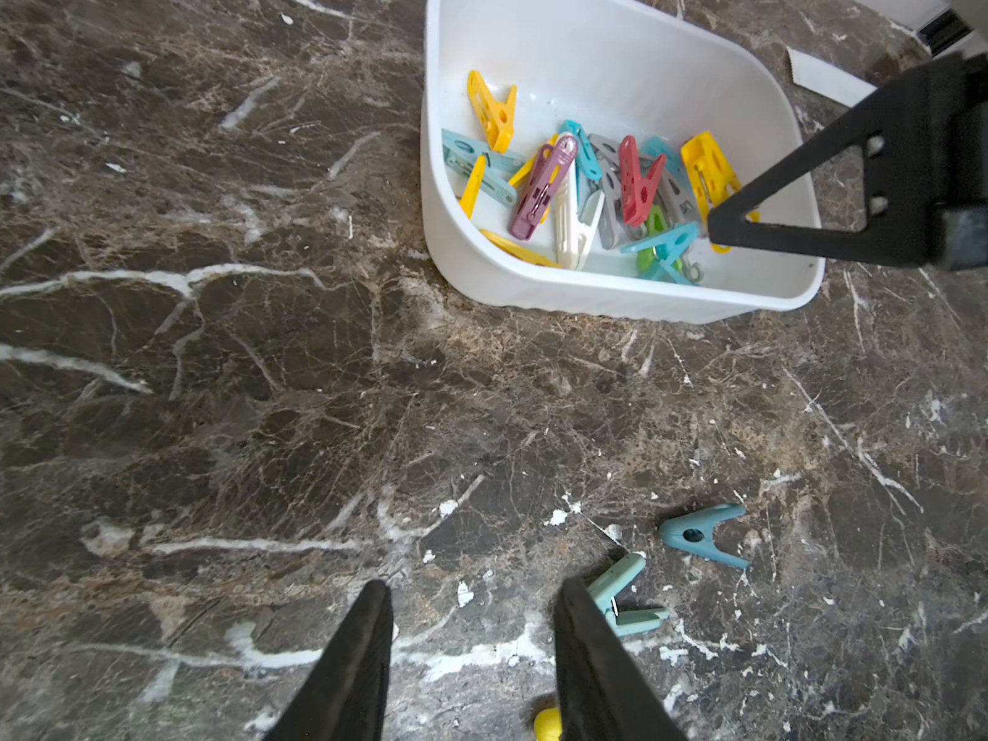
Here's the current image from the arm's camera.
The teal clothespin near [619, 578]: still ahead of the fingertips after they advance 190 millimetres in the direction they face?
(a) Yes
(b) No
b
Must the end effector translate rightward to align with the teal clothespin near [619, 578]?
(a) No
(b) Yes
b
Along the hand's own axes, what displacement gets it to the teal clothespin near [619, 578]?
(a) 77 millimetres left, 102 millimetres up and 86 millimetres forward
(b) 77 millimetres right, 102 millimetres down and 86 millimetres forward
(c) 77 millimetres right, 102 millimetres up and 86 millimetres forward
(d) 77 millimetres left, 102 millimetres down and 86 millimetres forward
b
